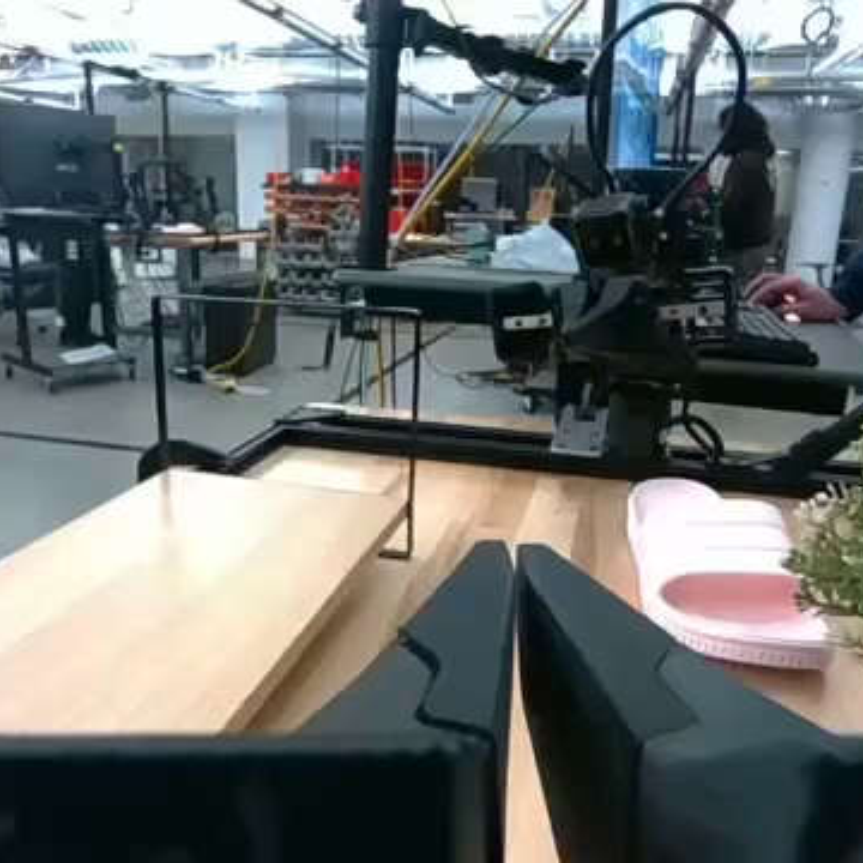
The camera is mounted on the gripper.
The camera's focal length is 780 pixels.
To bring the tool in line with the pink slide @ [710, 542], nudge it right.
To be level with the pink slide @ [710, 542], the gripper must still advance 34 centimeters.
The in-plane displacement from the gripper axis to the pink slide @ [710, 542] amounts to 16 centimeters to the right and 17 centimeters down.
